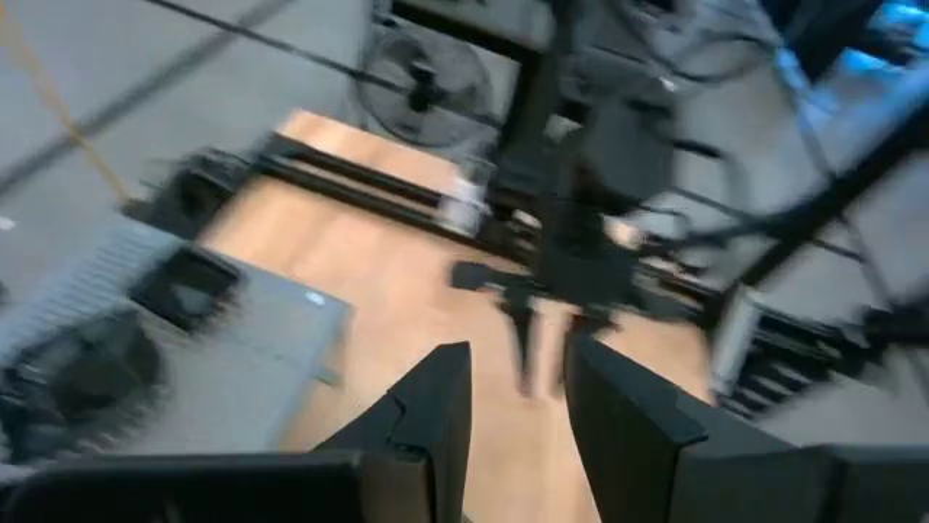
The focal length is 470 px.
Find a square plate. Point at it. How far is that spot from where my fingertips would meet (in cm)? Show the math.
Where the fingertips would meet: at (511, 348), depth ~ 11.0 cm
Square plate: at (183, 284), depth ~ 37.9 cm
Forward = object depth - fingertip depth = 37.9 - 11.0 = 26.9 cm
Right of the fingertips ~ -24.1 cm
Down from the fingertips ~ -0.5 cm
Straight-line distance = sqrt(forward**2 + right**2 + down**2) = sqrt(26.9**2 + (-24.1)**2 + (-0.5)**2) = 36.1 cm
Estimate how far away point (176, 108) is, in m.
1.949
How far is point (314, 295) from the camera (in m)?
0.417
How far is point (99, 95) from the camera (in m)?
1.881
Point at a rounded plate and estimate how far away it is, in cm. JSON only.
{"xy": [87, 362], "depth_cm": 31.3}
